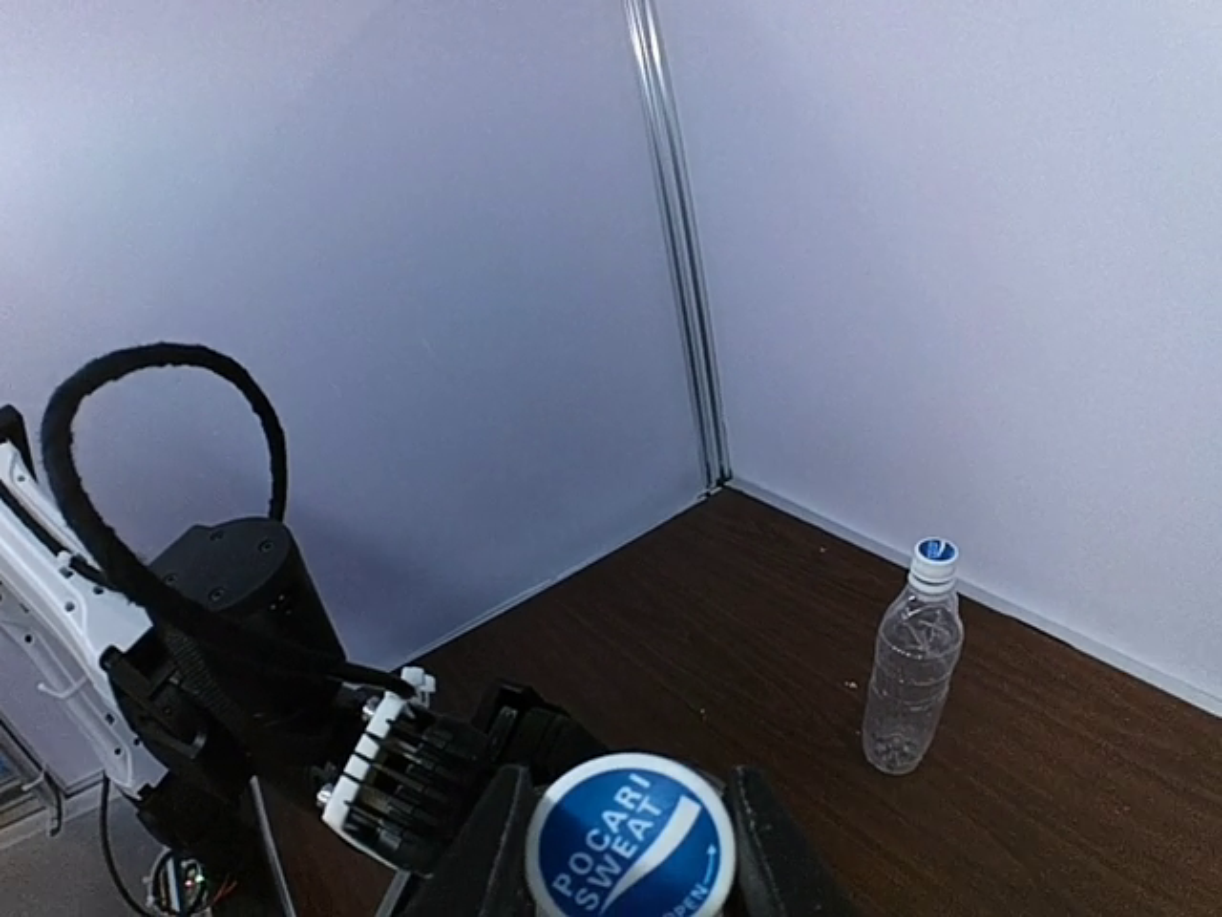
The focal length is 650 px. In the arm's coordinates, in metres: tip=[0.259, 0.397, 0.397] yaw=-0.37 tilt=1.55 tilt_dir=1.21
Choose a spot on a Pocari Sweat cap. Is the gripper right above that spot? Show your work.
Pocari Sweat cap: pixel (631, 833)
Spot straight below the gripper: (630, 802)
Offset right in the picture ≈ 0.002 m
Offset up in the picture ≈ -0.012 m
Picture right, in the arm's axes = (cos(yaw), sin(yaw)) = (cos(-0.37), sin(-0.37)) = (0.932, -0.362)
Picture up, in the arm's axes = (-sin(yaw), cos(yaw)) = (0.362, 0.932)
Move = offset right × picture right + offset up × picture up = 0.002 × (0.932, -0.362) + (-0.012) × (0.362, 0.932) = (-0.002, -0.012) m
Target = tip + move = (0.259, 0.397) + (-0.002, -0.012) = (0.257, 0.385) m
Distance to move = √((-0.002)² + (-0.012)²) = 0.012 m
Lined up (within 0.02 m)? 0.012 < 0.02, so yes
